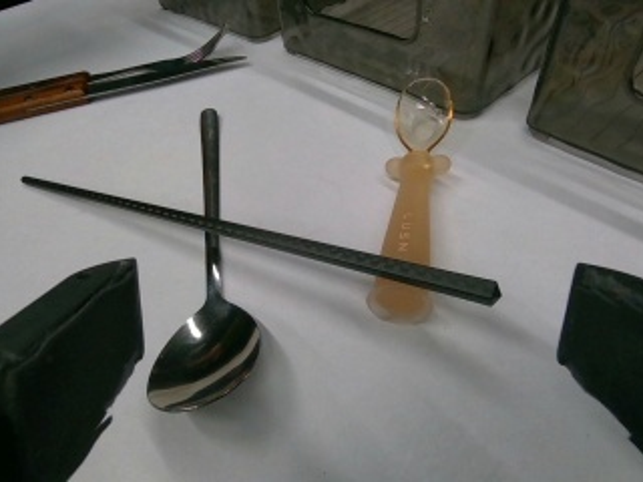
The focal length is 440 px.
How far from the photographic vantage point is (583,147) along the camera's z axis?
7.56 inches

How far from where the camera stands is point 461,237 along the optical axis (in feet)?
0.56

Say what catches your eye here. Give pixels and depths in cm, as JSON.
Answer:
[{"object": "metal spoon", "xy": [203, 352], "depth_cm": 12.9}, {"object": "amber plastic spoon", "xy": [412, 211], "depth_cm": 16.4}]

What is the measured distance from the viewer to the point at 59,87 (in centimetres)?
28.0

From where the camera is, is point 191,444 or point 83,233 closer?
point 191,444

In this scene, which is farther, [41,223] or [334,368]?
[41,223]

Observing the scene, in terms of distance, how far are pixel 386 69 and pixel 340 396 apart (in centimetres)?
17.7

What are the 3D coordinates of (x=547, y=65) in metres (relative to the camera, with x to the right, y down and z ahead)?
(0.094, -0.073, 0.184)

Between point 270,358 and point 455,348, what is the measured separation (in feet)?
0.20

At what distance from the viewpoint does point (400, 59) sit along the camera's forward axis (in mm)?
226

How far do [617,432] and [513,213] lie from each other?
0.08 meters

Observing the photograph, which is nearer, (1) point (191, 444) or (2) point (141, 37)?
(1) point (191, 444)

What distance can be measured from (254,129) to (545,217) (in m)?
0.15

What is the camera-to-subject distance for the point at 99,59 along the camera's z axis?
32.8 cm

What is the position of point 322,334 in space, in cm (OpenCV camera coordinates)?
(0.0, 3.2, 14.9)

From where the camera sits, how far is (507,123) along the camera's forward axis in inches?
8.47

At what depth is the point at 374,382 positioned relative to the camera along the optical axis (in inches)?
5.33

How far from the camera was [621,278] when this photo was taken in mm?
74
